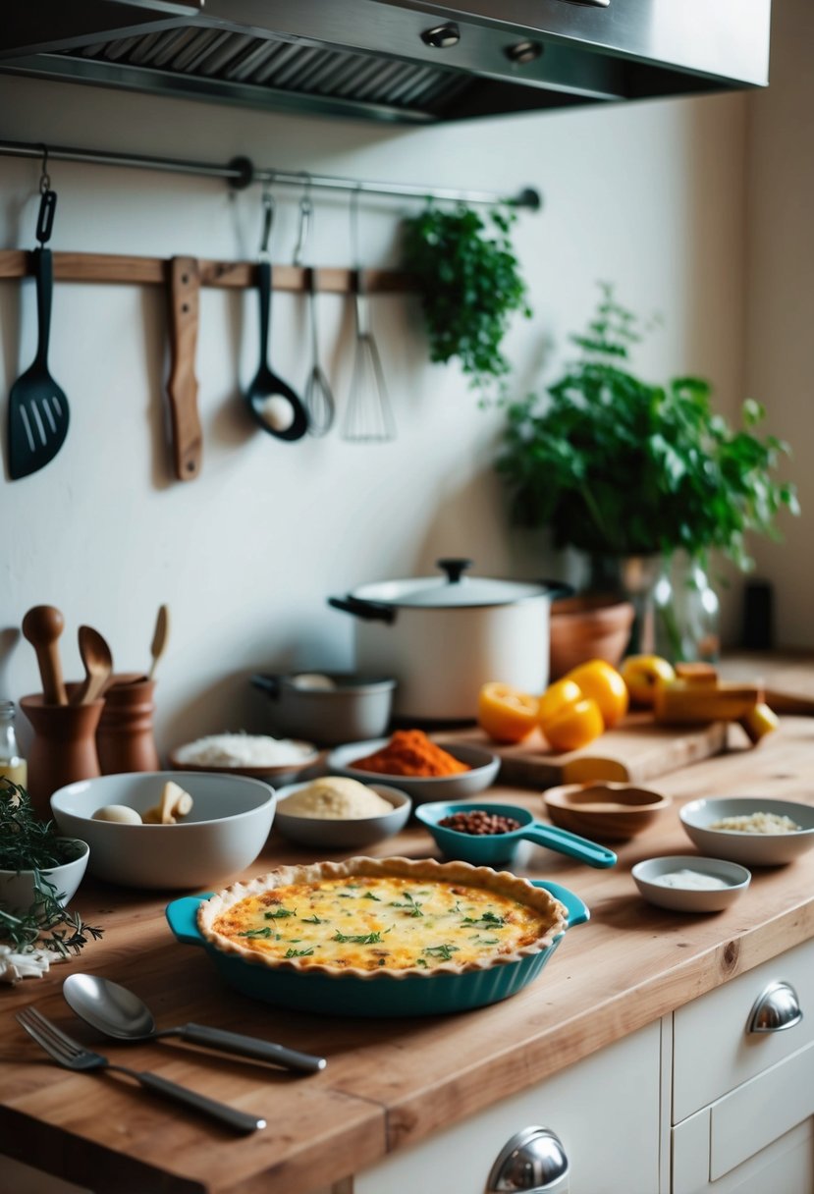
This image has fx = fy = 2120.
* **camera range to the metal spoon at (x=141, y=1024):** 4.9 feet
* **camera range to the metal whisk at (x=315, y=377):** 7.4 feet
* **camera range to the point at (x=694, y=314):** 9.5 feet
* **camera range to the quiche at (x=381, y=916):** 5.3 feet
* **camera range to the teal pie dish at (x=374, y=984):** 4.9 feet
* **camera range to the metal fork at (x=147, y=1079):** 4.6 feet
